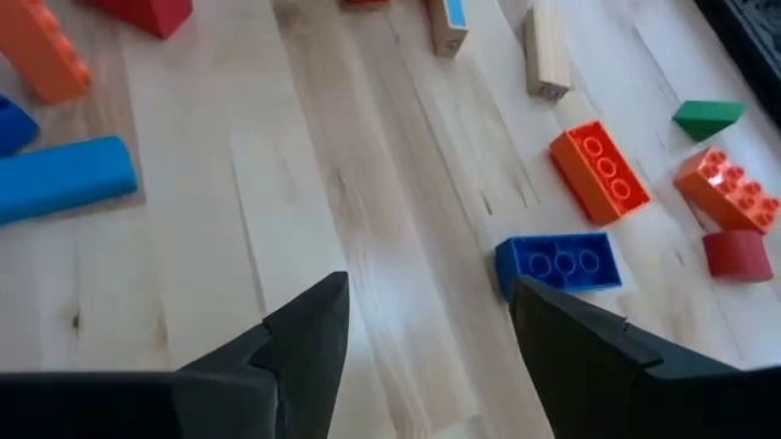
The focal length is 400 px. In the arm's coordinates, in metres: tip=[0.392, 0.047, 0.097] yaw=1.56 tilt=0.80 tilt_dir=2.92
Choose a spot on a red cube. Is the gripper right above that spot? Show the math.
Red cube: at (738, 255)
Spot straight below the gripper: (377, 338)
Gap right in the image ≈ 0.237 m
Gap up in the image ≈ 0.059 m
Image right, in the arm's axes = (cos(yaw), sin(yaw)) = (cos(1.56), sin(1.56)) = (0.011, 1.000)
Image up, in the arm's axes = (-sin(yaw), cos(yaw)) = (-1.000, 0.011)
Move = gap right × image right + gap up × image up = 0.237 × (0.011, 1.000) + 0.059 × (-1.000, 0.011) = (-0.056, 0.238) m
Target = tip + move = (0.392, 0.047) + (-0.056, 0.238) = (0.336, 0.285) m
Length of the move = √((-0.056)² + 0.238²) = 0.244 m
Lined up (within 0.02 m)? 0.244 ≥ 0.02, so no
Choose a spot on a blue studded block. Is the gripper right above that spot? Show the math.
Blue studded block: at (560, 261)
Spot straight below the gripper: (377, 338)
Gap right in the image ≈ 0.099 m
Gap up in the image ≈ 0.042 m
Image right, in the arm's axes = (cos(yaw), sin(yaw)) = (cos(1.56), sin(1.56)) = (0.011, 1.000)
Image up, in the arm's axes = (-sin(yaw), cos(yaw)) = (-1.000, 0.011)
Move = gap right × image right + gap up × image up = 0.099 × (0.011, 1.000) + 0.042 × (-1.000, 0.011) = (-0.041, 0.099) m
Target = tip + move = (0.392, 0.047) + (-0.041, 0.099) = (0.351, 0.146) m
Length of the move = √((-0.041)² + 0.099²) = 0.107 m
Lined up (within 0.02 m)? 0.107 ≥ 0.02, so no
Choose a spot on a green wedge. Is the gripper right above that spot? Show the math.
Green wedge: at (708, 117)
Spot straight below the gripper: (377, 338)
Gap right in the image ≈ 0.248 m
Gap up in the image ≈ 0.168 m
Image right, in the arm's axes = (cos(yaw), sin(yaw)) = (cos(1.56), sin(1.56)) = (0.011, 1.000)
Image up, in the arm's axes = (-sin(yaw), cos(yaw)) = (-1.000, 0.011)
Move = gap right × image right + gap up × image up = 0.248 × (0.011, 1.000) + 0.168 × (-1.000, 0.011) = (-0.165, 0.250) m
Target = tip + move = (0.392, 0.047) + (-0.165, 0.250) = (0.227, 0.297) m
Length of the move = √((-0.165)² + 0.250²) = 0.300 m
Lined up (within 0.02 m)? 0.300 ≥ 0.02, so no
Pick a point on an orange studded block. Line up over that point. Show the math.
Orange studded block: at (598, 172)
Spot straight below the gripper: (377, 338)
Gap right in the image ≈ 0.135 m
Gap up in the image ≈ 0.102 m
Image right, in the arm's axes = (cos(yaw), sin(yaw)) = (cos(1.56), sin(1.56)) = (0.011, 1.000)
Image up, in the arm's axes = (-sin(yaw), cos(yaw)) = (-1.000, 0.011)
Move = gap right × image right + gap up × image up = 0.135 × (0.011, 1.000) + 0.102 × (-1.000, 0.011) = (-0.101, 0.136) m
Target = tip + move = (0.392, 0.047) + (-0.101, 0.136) = (0.291, 0.183) m
Length of the move = √((-0.101)² + 0.136²) = 0.169 m
Lined up before the move (within 0.02 m)? 0.169 ≥ 0.02, so no
